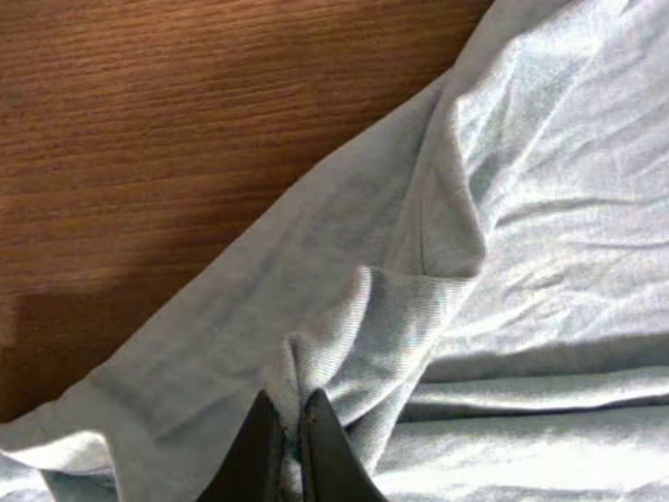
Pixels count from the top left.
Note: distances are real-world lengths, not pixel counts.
Between the point at [389, 193] and the point at [113, 459], the distance is 13.4 centimeters.
The range from the camera to the point at [452, 241] is 15.5 centimeters.
The Euclidean distance from the point at [372, 257] to the point at [584, 455] measures 11.6 centimeters.
The depth of the point at [584, 455] is 18.3 centimeters.
